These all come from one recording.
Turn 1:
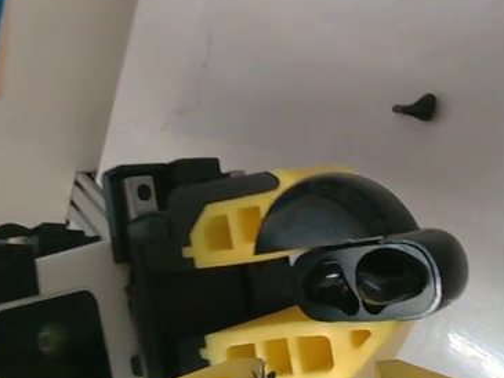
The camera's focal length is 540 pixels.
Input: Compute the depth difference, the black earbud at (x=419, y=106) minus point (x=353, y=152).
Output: -5.3 cm.
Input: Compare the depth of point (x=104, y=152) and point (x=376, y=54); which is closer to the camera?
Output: Point (x=376, y=54).
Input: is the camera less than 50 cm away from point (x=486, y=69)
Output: Yes.
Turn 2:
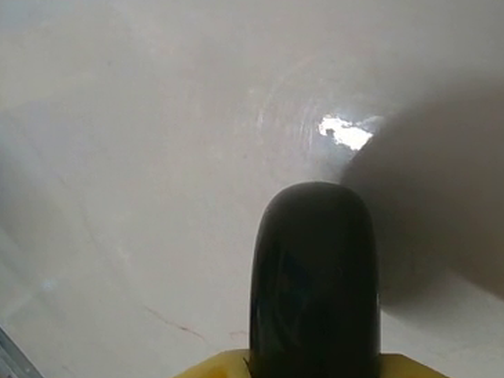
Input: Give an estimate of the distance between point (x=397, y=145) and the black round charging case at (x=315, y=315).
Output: 3.7 cm.
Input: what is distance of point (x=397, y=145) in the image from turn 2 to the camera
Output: 9.7 cm.
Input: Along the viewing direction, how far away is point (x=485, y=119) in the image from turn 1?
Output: 28.2 cm.
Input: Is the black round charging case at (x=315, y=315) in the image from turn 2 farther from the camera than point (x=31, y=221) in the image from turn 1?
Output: No.
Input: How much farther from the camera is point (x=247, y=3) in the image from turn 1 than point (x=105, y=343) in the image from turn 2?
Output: 19.7 cm.
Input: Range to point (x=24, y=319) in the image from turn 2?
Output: 40.2 cm.
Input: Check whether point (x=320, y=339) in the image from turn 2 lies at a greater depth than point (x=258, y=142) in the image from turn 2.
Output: No.
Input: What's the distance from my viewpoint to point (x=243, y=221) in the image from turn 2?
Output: 14.4 cm.
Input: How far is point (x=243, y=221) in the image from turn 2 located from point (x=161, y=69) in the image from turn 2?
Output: 4.4 cm.
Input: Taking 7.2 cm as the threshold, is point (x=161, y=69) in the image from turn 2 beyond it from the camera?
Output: Yes.
